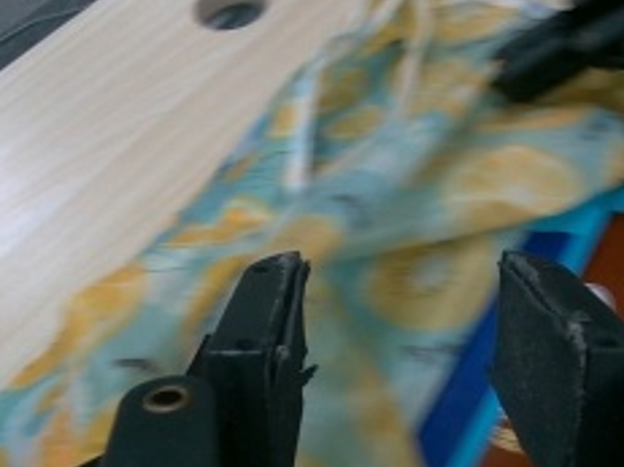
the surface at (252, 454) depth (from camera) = 0.074 meters.
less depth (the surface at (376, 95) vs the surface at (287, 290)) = The surface at (287, 290).
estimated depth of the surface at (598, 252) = 0.212 meters.
